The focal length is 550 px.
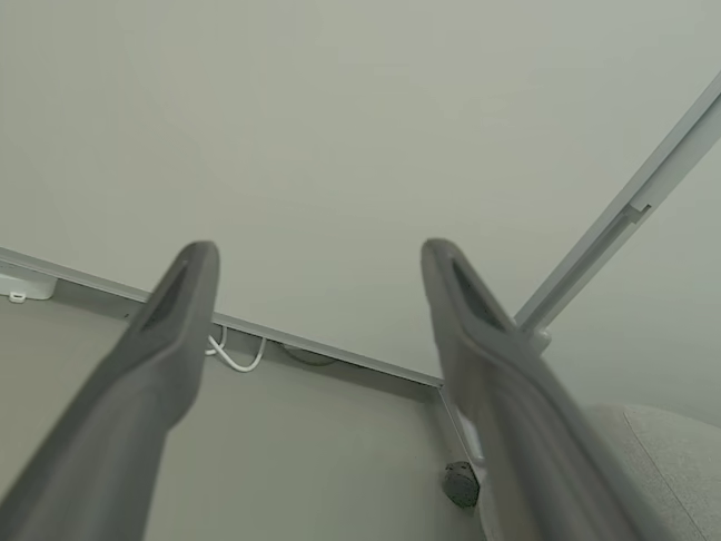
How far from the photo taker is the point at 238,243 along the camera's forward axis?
74.4cm

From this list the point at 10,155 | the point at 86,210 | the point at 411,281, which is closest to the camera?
the point at 10,155

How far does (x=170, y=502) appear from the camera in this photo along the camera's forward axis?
0.643m

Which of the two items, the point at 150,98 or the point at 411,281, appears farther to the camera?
the point at 411,281

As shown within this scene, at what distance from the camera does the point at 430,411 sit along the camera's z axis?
1.022 m

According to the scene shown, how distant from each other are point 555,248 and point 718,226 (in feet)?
0.871

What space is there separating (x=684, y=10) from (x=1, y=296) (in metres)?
0.967

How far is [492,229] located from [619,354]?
40.2 cm

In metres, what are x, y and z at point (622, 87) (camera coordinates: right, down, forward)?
(0.341, -0.238, 0.697)

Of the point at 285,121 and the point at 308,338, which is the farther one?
the point at 308,338

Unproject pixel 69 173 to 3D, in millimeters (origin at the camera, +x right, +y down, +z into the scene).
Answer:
(-359, -120, 645)

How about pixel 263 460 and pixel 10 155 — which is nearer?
pixel 10 155

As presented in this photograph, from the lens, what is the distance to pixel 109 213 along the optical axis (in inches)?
26.99

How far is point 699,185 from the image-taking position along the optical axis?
81.0 cm

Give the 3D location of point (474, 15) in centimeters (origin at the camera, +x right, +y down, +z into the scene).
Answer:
(13.3, -29.7, 61.1)

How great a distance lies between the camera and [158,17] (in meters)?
0.556

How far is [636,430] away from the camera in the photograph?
622 millimetres

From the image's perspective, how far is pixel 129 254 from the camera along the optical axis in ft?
2.386

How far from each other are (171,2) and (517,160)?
0.477 metres

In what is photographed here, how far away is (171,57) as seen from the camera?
22.94 inches

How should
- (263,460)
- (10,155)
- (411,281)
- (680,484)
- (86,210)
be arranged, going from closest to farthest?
(680,484) → (10,155) → (86,210) → (263,460) → (411,281)

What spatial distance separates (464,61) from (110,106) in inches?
16.67

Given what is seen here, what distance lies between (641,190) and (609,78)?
0.667 ft
